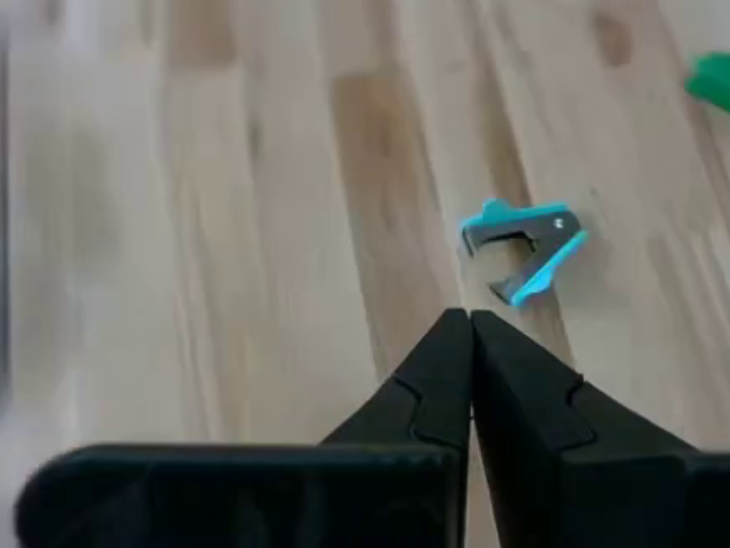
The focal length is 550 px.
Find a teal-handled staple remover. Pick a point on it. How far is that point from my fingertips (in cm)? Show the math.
Where the fingertips would meet: pixel (470, 346), depth ≈ 11.0 cm
Teal-handled staple remover: pixel (544, 226), depth ≈ 24.8 cm
Forward = object depth - fingertip depth = 24.8 - 11.0 = 13.8 cm
Right of the fingertips ≈ 4.6 cm
Down from the fingertips ≈ -3.0 cm
Distance = sqrt(forward^2 + right^2 + down^2) = sqrt(13.8^2 + 4.6^2 + (-3.0)^2) = 14.9 cm
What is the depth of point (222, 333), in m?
0.251
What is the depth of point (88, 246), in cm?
26.3
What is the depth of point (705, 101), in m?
0.278
